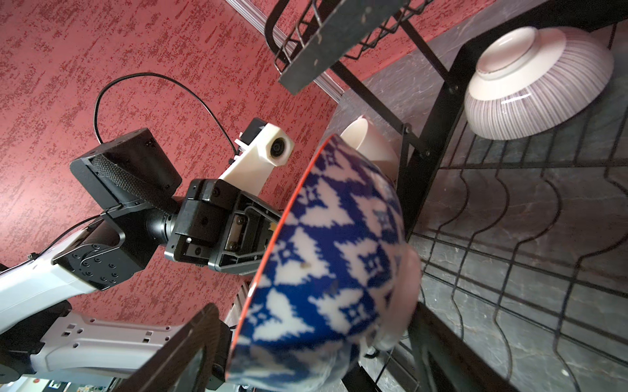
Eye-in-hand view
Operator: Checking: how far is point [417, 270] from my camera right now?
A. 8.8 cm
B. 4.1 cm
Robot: A
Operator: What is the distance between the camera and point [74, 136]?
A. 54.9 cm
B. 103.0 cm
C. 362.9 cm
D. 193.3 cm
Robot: A
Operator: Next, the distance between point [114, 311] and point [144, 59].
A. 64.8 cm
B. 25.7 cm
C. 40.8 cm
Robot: A
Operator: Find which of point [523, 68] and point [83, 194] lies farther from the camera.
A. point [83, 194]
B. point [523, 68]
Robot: A
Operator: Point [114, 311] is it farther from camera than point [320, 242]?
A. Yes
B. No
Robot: A
